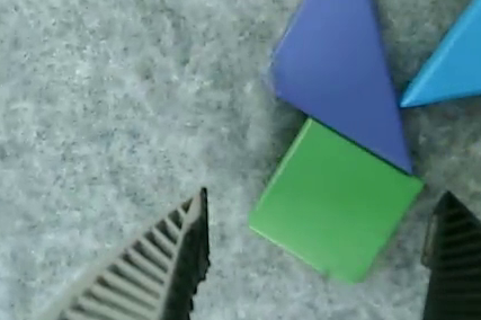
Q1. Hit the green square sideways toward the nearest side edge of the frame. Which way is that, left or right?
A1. Right.

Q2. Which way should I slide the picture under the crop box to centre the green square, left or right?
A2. Left.

